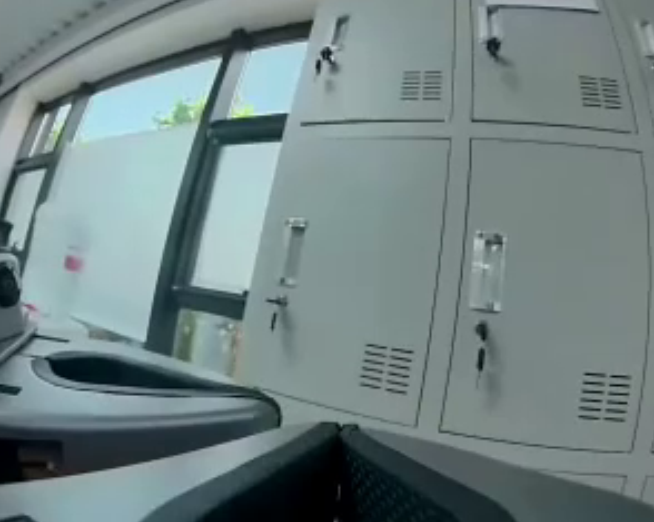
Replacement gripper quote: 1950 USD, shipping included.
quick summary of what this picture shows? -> A tilted indoor view of grey metal lockers with keys hanging from their locks, next to dark-framed windows, with grey and black equipment in the foreground.
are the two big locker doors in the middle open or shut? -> both shut
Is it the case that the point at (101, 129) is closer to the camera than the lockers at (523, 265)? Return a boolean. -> false
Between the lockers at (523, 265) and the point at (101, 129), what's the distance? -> 283.2 centimeters
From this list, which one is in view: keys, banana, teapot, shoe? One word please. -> keys
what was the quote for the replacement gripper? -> The quote was 1950 USD.
